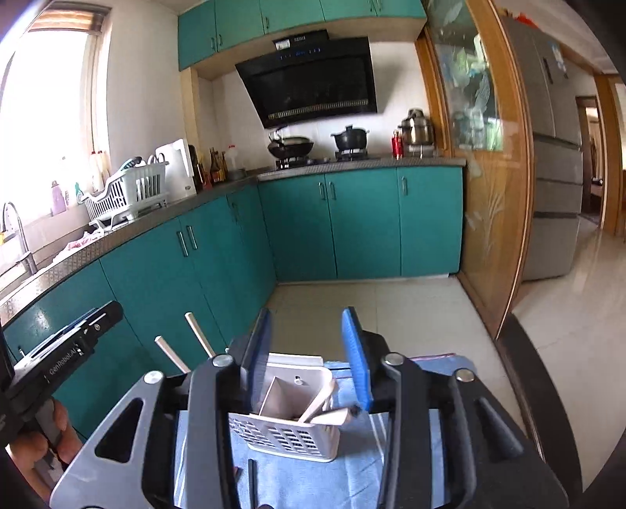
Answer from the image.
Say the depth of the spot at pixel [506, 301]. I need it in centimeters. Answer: 80.8 centimeters
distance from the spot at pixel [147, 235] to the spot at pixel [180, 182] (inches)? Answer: 14.3 inches
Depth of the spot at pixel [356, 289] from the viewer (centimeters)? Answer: 152.9 centimeters
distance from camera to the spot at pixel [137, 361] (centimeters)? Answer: 53.0 centimeters
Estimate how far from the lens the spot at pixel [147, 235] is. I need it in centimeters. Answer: 63.5 centimeters
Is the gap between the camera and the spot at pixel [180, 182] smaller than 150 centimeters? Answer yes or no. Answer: Yes
